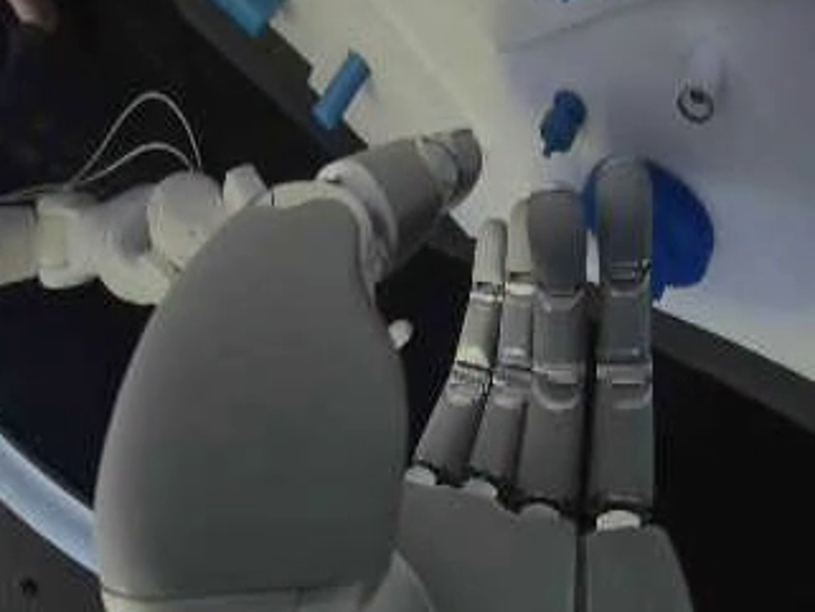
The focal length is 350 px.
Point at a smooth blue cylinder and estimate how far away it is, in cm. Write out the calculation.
Position in the image: (344, 85)
Endpoints: (321, 122), (361, 60)
Apparent span = sqrt((361 - 321)^2 + (122 - 60)^2) = 74 px
Real span ≈ 3.6 cm
Distance from the camera = focal length * real span / apparent span = 350 * 3.6 / 74 = 17.0 cm
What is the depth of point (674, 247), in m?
0.10
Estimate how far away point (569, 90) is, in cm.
10.8
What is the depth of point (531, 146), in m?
0.15
